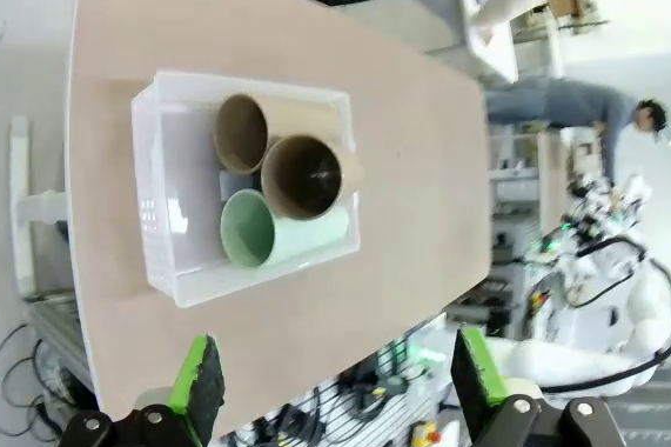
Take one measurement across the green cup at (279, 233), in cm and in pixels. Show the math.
Real span ≈ 13.5 cm
Endpoints: (221, 223), (329, 243)
Apparent span = √((329 - 221)² + (243 - 223)²) = 110 px
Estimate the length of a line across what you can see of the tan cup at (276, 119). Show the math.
Real span ≈ 13.3 cm
Endpoints: (214, 145), (318, 103)
Apparent span = √((318 - 214)² + (145 - 103)²) = 112 px
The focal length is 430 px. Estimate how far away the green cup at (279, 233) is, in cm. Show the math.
Distance from the camera = focal length × real span / apparent span = 430 × 13.5 / 110 = 52.8 cm
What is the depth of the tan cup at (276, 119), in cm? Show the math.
Distance from the camera = focal length × real span / apparent span = 430 × 13.3 / 112 = 51.1 cm
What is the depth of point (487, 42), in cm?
134.8
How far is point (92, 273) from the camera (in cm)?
36.7
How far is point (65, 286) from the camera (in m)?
1.02
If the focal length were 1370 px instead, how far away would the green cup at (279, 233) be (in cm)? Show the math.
Distance from the camera = focal length × real span / apparent span = 1370 × 13.5 / 110 = 168.1 cm
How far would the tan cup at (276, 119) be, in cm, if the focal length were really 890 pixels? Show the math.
Distance from the camera = focal length × real span / apparent span = 890 × 13.3 / 112 = 105.7 cm
